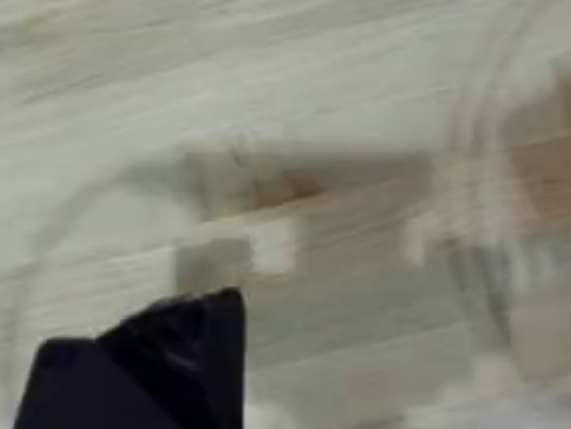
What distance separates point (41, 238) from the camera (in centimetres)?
42.7

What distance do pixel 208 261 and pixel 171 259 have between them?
0.022m

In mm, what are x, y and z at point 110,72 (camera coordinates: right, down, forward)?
(-102, -83, 433)

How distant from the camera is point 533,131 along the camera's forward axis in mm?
444

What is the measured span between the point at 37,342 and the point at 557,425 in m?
0.310

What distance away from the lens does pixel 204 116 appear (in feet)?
1.425

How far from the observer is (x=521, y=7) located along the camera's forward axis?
0.445 m

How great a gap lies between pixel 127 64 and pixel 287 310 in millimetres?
172

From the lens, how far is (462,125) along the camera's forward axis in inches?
17.39

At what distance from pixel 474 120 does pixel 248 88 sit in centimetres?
13.3

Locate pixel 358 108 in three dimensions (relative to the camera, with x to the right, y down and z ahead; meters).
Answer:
(0.042, -0.061, 0.439)

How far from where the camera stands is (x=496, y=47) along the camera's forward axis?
1.457ft

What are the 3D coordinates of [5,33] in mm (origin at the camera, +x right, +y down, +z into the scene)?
(-164, -106, 430)

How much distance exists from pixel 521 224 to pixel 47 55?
294 mm

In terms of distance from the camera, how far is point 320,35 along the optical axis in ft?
1.441

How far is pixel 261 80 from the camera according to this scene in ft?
1.433

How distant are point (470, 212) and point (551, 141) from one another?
0.063m

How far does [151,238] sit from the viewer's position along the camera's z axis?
43.1cm
